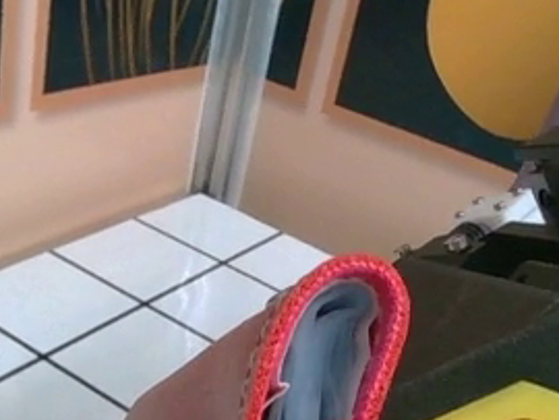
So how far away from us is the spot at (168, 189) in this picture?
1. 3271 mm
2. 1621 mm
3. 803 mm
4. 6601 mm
3.
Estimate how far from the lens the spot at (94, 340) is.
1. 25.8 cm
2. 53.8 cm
2.
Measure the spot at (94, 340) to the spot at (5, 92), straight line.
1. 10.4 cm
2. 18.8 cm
2.
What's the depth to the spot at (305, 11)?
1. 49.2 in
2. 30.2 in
2.
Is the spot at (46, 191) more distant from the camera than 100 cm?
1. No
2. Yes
1.
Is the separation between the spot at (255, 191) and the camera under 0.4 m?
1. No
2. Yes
1.
